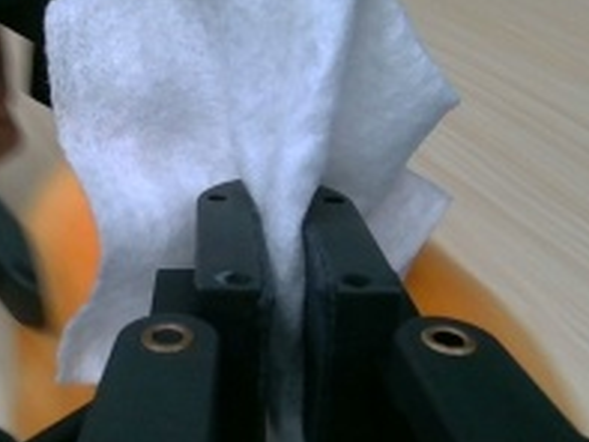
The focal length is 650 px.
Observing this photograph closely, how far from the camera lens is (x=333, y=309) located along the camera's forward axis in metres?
0.075

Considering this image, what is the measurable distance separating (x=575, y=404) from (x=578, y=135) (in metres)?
0.154

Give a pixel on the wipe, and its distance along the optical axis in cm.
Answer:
[240, 64], 10.1 cm

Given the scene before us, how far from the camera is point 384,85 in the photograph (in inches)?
4.43

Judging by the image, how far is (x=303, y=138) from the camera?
0.095 meters

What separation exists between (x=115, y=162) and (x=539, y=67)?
338 millimetres

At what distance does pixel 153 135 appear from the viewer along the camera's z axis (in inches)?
4.29

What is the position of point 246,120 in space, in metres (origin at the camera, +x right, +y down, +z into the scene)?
(-0.008, -0.016, 0.101)

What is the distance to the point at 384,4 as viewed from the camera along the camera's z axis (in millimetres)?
106

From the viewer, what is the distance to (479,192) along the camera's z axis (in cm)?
31.8

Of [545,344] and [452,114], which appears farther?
[452,114]

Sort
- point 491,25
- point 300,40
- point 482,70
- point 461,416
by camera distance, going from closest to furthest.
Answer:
1. point 461,416
2. point 300,40
3. point 482,70
4. point 491,25

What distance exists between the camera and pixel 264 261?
0.088 meters

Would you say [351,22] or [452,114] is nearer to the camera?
[351,22]

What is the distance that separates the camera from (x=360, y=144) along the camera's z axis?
0.115 metres

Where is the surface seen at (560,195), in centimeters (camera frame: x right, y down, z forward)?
(12.0, -1.2, 31.7)

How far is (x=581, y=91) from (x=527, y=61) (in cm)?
3.7

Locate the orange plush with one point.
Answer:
[61, 243]

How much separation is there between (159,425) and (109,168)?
63mm
